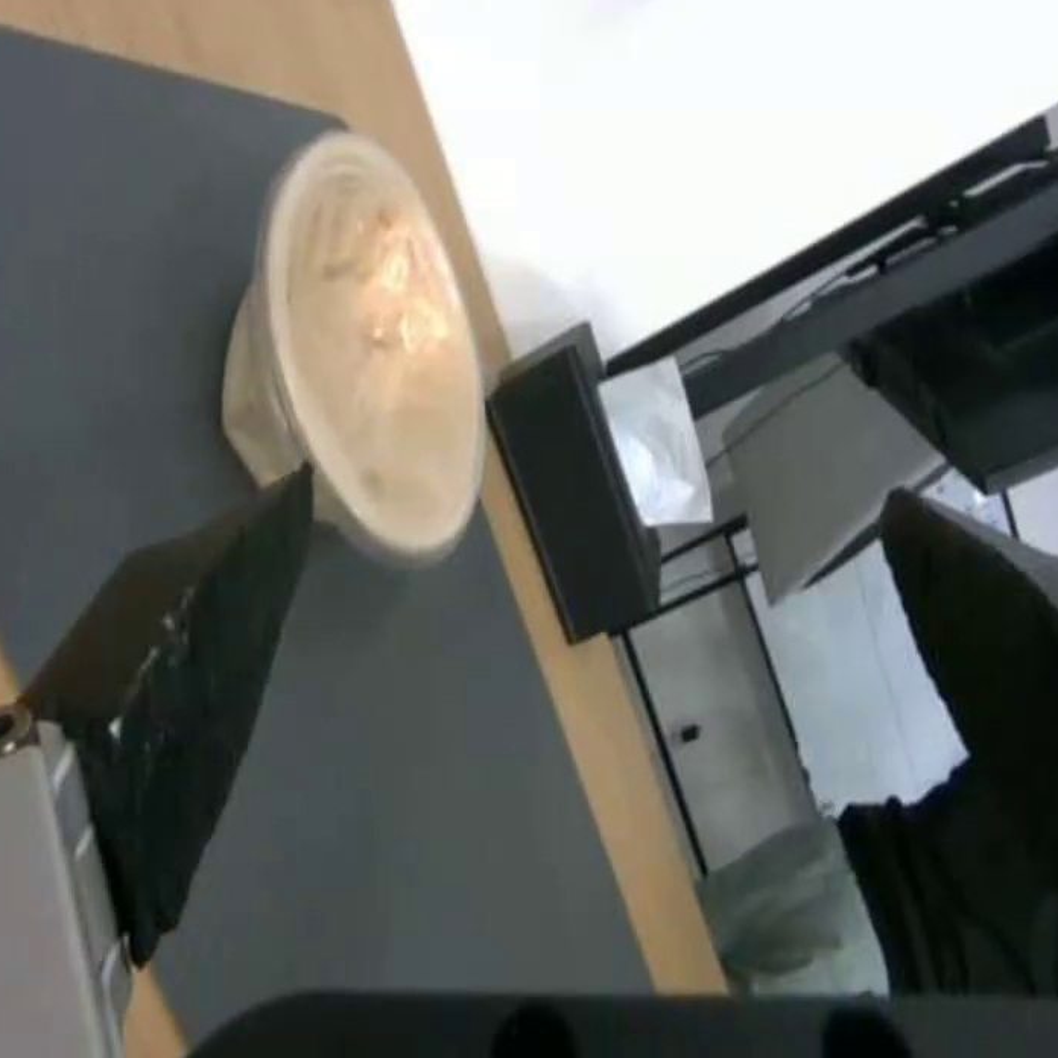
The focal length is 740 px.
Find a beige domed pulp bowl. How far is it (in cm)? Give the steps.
Pixel: (354, 379)
Edge pixels: (341, 531), (383, 150)
Size in pixels = √((383 − 341)² + (531 − 150)²) = 383 px
Physical size ≈ 17.8 cm
Distance from the camera = focal length × physical size ÷ size in pixels = 740 × 17.8 ÷ 383 = 34.4 cm
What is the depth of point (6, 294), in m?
0.241
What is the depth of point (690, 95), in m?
0.698
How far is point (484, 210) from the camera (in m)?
0.754
